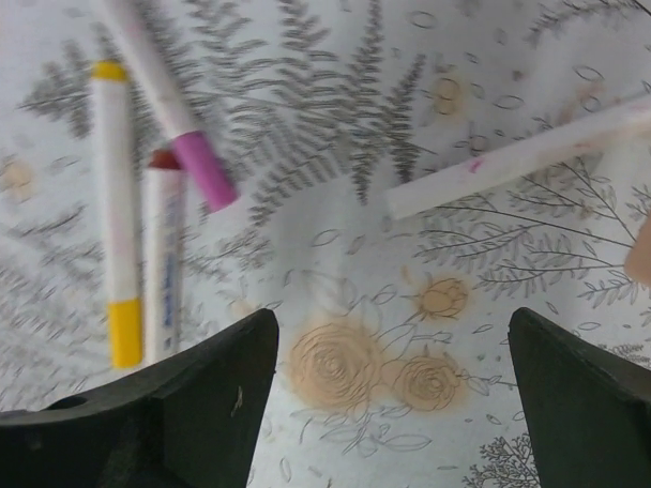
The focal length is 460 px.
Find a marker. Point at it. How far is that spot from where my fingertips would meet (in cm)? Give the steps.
Where the fingertips would meet: at (392, 319), depth ≈ 14.9 cm
Marker: at (111, 143), depth ≈ 17.6 cm
Forward = object depth - fingertip depth = 17.6 - 14.9 = 2.7 cm
Right of the fingertips ≈ -10.8 cm
Down from the fingertips ≈ -6.3 cm
Total distance = √(forward² + right² + down²) = √(2.7² + (-10.8)² + (-6.3)²) = 12.8 cm
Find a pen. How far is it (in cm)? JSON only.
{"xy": [165, 177], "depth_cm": 17.7}
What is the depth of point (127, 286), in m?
0.19
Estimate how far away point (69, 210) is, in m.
0.19
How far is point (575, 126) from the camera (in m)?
0.18
